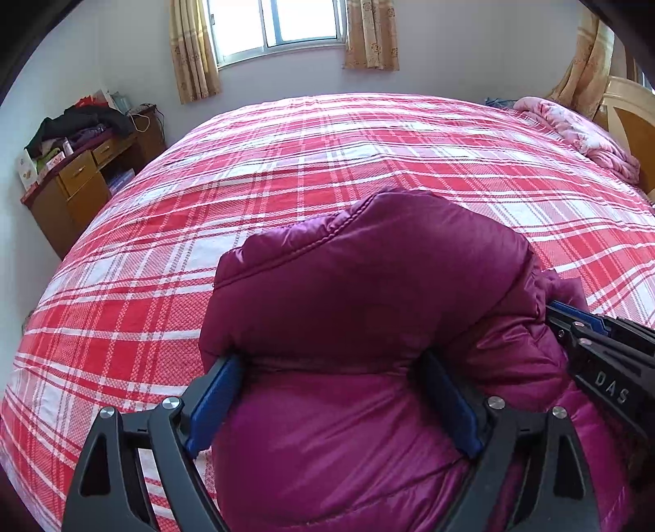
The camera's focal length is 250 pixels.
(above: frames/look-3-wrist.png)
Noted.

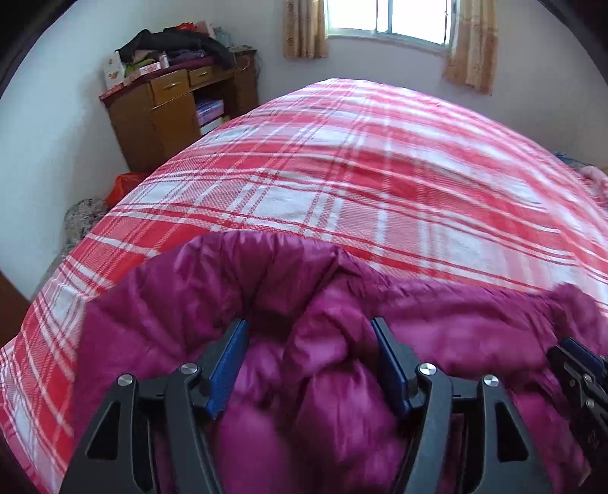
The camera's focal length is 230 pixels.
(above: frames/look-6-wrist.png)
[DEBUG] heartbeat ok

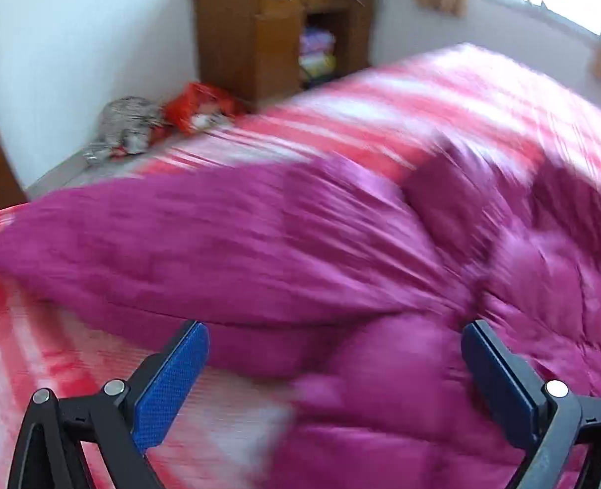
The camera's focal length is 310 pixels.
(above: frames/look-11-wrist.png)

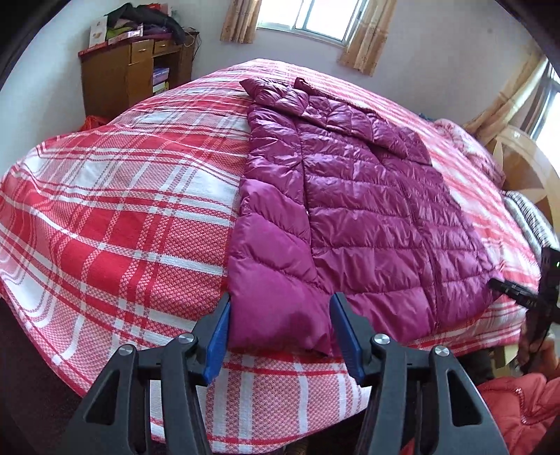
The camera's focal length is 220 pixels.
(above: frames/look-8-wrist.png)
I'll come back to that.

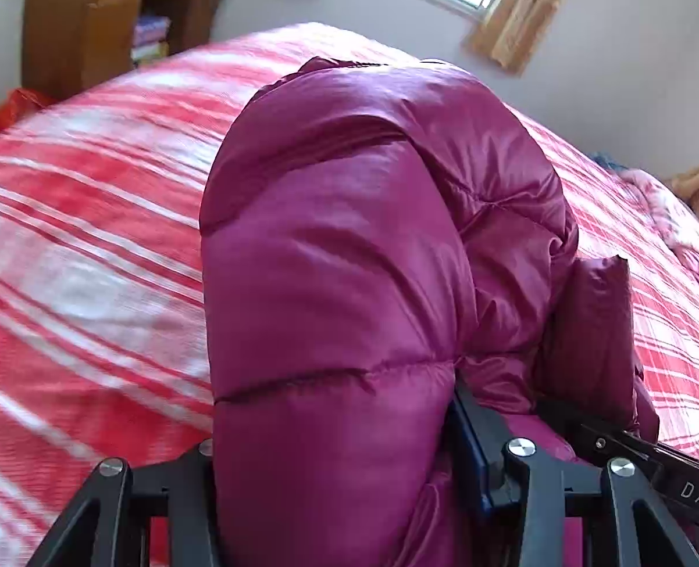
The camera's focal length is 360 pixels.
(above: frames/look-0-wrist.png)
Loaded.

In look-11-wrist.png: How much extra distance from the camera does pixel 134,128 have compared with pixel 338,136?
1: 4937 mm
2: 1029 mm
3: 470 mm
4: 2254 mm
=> 2
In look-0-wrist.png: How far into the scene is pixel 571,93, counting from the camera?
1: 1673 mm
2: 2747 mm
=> 1
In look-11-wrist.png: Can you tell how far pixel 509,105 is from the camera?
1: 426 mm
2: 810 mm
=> 1
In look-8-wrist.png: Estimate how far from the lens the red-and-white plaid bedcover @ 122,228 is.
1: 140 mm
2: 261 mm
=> 1
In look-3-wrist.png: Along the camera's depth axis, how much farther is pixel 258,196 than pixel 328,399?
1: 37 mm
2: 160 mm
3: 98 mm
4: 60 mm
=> 2
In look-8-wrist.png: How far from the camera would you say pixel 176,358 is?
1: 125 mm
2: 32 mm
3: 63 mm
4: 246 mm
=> 3
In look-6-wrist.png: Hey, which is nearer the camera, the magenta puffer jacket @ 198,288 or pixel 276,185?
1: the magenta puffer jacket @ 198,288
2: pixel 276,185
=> 1
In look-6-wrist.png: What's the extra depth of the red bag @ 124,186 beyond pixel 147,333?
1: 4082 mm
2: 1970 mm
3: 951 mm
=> 3
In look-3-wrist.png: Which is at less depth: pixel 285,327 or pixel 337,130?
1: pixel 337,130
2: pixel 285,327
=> 2
